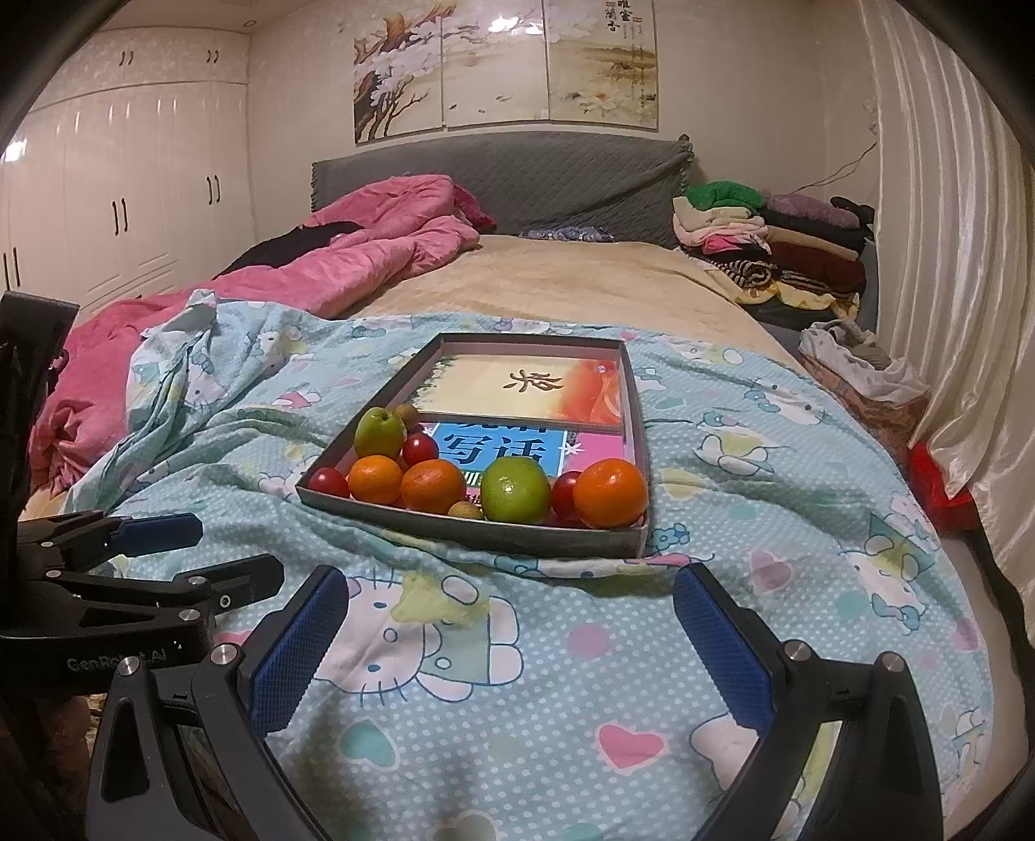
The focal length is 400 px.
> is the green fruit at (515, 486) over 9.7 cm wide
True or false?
false
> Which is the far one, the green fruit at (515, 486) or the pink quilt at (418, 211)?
The pink quilt is further away.
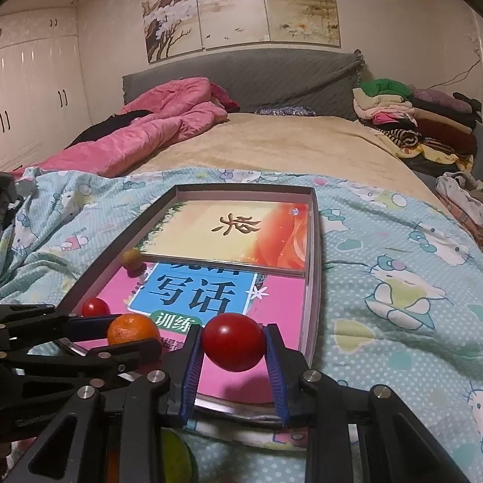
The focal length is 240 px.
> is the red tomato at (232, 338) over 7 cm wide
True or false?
false
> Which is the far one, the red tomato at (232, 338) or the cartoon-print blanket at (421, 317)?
The cartoon-print blanket is further away.
